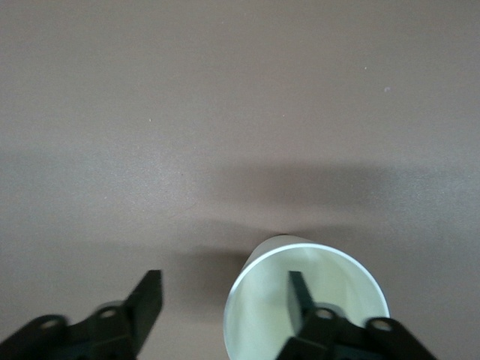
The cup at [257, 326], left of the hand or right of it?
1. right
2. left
1
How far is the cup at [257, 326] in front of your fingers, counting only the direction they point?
0.009m
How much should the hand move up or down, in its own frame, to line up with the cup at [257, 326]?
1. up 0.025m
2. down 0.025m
2
